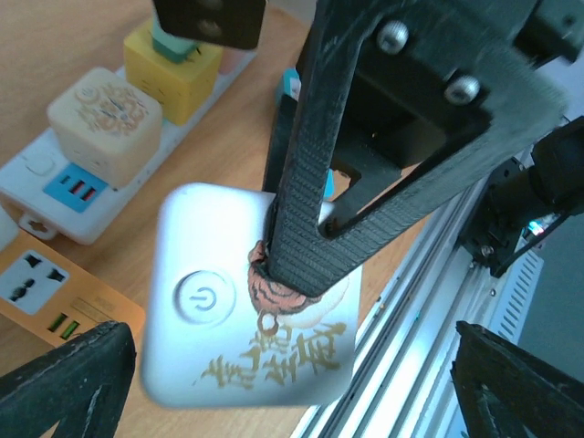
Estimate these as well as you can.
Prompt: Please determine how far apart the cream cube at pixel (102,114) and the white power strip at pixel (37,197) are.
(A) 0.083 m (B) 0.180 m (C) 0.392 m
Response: (A) 0.083 m

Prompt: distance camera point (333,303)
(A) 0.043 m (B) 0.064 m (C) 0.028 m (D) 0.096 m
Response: (D) 0.096 m

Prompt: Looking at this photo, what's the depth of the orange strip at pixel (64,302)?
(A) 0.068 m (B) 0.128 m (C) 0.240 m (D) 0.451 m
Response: (C) 0.240 m

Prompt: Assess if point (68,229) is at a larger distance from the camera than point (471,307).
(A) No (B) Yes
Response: (A) No

